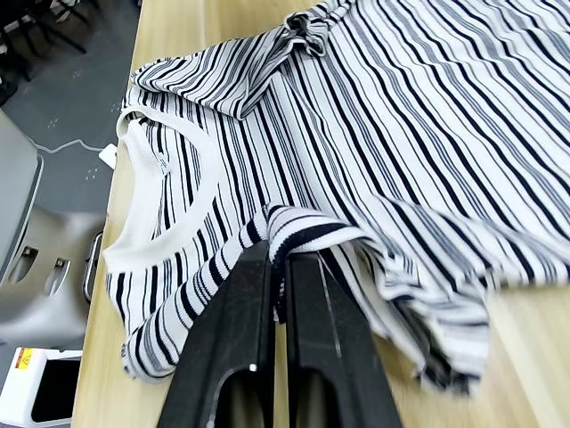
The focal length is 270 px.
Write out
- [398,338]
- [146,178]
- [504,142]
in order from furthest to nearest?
[146,178]
[504,142]
[398,338]

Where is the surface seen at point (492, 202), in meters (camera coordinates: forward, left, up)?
(0.152, -0.116, 0.015)

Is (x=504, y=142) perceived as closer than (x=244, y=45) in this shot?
Yes

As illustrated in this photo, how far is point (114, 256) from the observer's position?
0.600 feet

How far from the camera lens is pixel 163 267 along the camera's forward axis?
0.589ft

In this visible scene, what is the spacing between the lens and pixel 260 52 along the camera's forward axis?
24.5 centimetres

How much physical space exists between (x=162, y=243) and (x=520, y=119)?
247 mm

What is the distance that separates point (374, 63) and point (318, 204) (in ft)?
0.466

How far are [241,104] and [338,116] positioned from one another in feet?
0.277

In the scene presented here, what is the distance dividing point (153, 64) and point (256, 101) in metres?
0.121

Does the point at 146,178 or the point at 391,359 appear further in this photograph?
the point at 146,178

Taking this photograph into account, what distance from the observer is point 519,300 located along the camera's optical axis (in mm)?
133

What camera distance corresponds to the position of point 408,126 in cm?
18.8

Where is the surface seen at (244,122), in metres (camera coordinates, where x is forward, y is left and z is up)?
(0.232, 0.035, 0.092)

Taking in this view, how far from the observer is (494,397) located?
119 millimetres

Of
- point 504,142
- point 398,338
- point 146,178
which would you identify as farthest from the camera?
point 146,178

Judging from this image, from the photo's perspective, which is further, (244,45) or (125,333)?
(244,45)

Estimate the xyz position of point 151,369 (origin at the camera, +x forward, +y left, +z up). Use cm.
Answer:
(14.2, 7.0, -7.3)

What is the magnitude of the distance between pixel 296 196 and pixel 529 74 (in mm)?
180

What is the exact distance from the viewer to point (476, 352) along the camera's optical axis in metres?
0.116

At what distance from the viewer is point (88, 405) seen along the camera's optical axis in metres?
0.161

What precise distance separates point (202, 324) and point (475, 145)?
0.622 ft

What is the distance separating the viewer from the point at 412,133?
18.5cm
